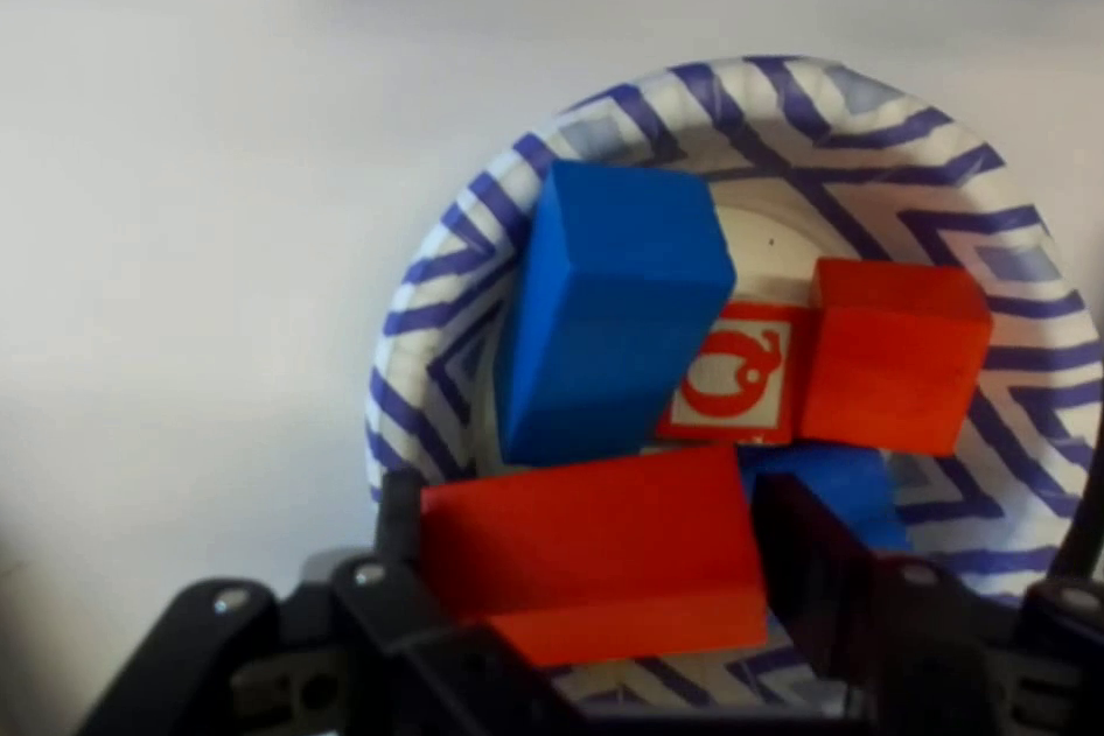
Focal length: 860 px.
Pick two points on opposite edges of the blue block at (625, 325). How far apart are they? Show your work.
Physical size ≈ 3.8 cm
Edges: (514, 294), (699, 346)
Size in pixels = √((699 − 514)² + (346 − 294)²) = 192 px
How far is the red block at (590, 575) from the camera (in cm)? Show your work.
Physical size ≈ 3.7 cm
Edges: (576, 464), (602, 659)
Size in pixels = √((602 − 576)² + (659 − 464)²) = 197 px
Distance = focal length × physical size / size in pixels = 860 × 3.7 / 197 = 16.2 cm
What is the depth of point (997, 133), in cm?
19.5
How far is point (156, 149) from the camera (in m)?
0.196
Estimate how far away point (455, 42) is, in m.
0.190
